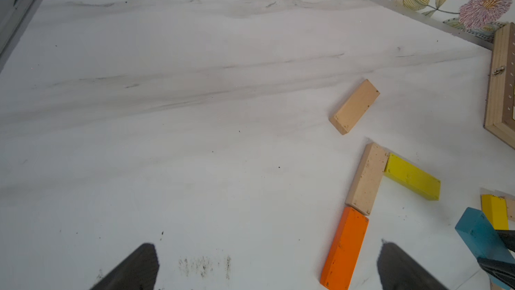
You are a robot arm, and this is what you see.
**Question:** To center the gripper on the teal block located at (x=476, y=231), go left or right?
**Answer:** The teal block located at (x=476, y=231)? right.

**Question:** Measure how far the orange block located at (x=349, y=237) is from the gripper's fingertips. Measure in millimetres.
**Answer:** Around 216mm to the orange block located at (x=349, y=237).

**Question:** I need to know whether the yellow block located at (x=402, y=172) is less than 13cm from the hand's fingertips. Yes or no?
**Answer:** no

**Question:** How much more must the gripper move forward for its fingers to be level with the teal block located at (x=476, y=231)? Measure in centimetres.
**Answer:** 9.9cm ahead.

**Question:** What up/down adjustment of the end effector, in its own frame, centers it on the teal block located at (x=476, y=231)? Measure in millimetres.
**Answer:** The up/down offset of the teal block located at (x=476, y=231) from the tool axis, in gripper coordinates, is 104mm down.

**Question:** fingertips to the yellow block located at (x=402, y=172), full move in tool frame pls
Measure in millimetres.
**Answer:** It's 184mm right, 110mm down and 197mm forward in the gripper's frame.

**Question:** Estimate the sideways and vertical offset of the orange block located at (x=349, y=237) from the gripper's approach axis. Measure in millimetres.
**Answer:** You'd move 95mm right and 146mm down.

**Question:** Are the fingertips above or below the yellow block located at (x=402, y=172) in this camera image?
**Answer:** The fingertips appear below the yellow block located at (x=402, y=172) in the camera image.

